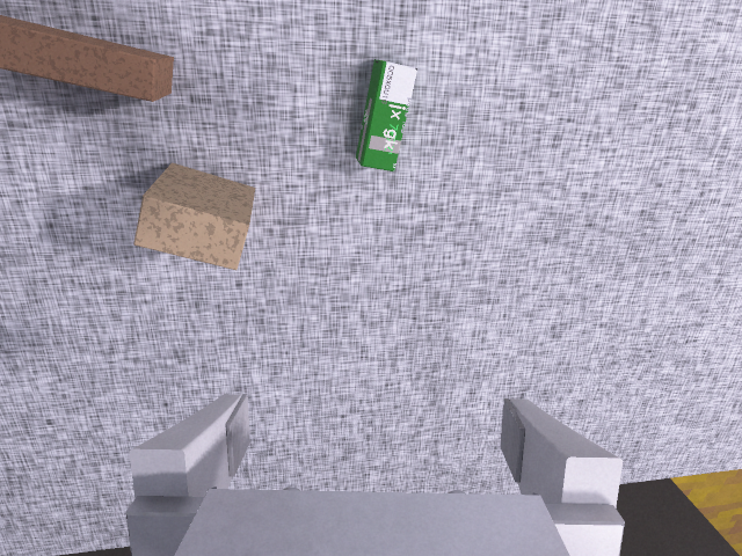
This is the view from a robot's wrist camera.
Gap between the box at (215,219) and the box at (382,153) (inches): 2.8
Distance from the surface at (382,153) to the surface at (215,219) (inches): 4.4
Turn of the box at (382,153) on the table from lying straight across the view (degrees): 78
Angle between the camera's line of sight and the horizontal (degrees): 62
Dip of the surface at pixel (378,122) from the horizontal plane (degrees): 1
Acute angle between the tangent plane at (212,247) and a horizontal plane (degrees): 0
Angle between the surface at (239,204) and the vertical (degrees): 0
